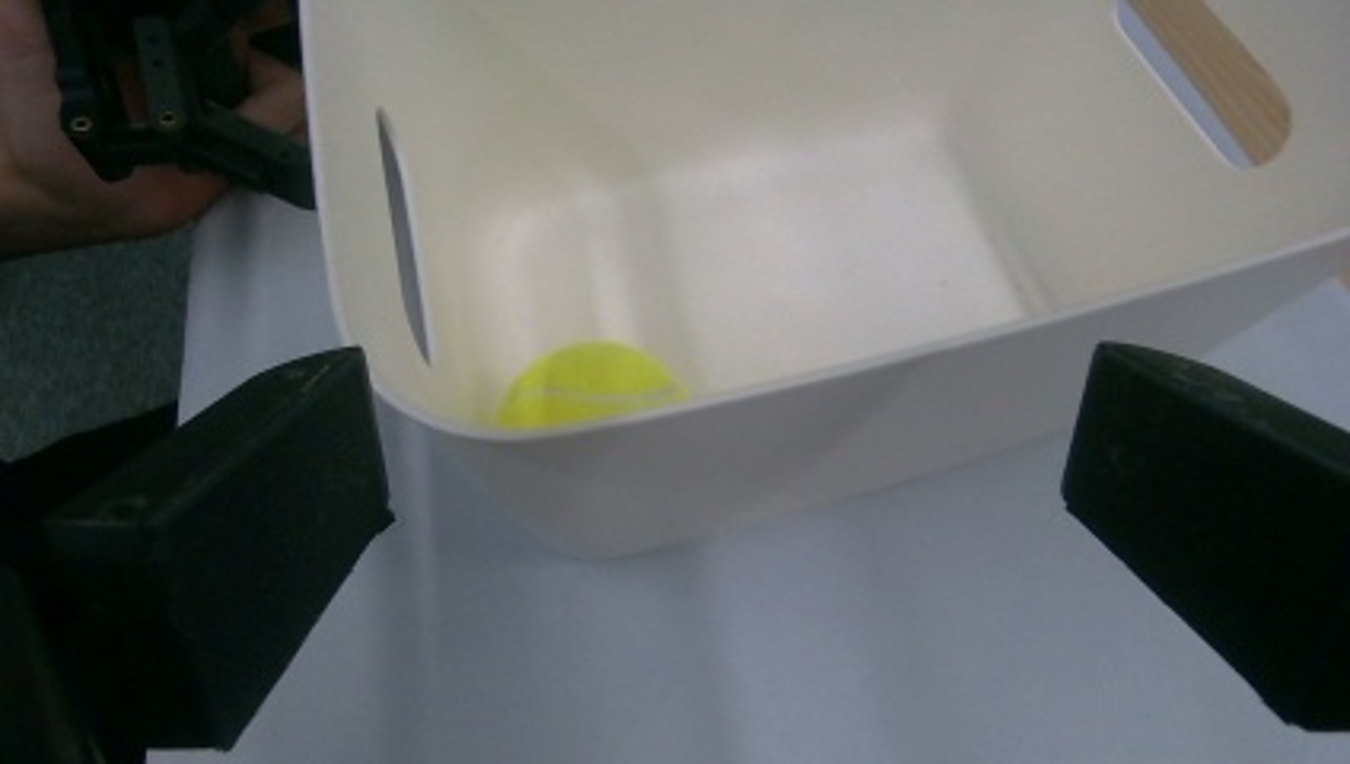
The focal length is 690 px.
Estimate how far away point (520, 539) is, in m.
0.257
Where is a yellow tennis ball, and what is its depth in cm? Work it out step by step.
Position in the image: (590, 386)
Endpoints: (503, 396), (666, 369)
Apparent size = sqrt((666 - 503)**2 + (396 - 369)**2) = 165 px
True size ~ 6.6 cm
Depth = focal length * true size / apparent size = 690 * 6.6 / 165 = 27.6 cm
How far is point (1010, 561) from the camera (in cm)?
25.4
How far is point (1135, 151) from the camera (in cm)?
25.2
